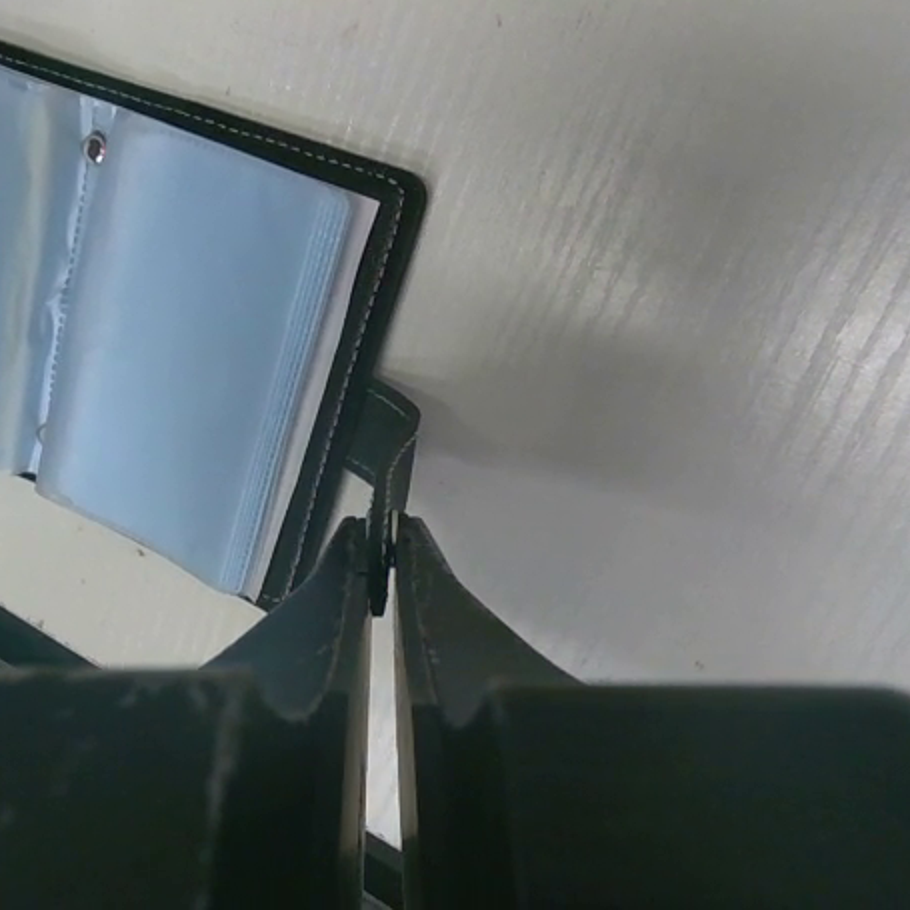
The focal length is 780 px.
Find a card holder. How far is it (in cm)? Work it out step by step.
Location: (117, 289)
Opposite edges: (21, 472), (146, 90)
Size in the image = √((146 - 21)² + (472 - 90)²) = 402 px
True size ≈ 9.6 cm
Depth = focal length × true size / size in the image = 780 × 9.6 / 402 = 18.6 cm
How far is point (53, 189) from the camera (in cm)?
17.2
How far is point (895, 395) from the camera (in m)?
0.130
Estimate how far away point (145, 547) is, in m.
0.197
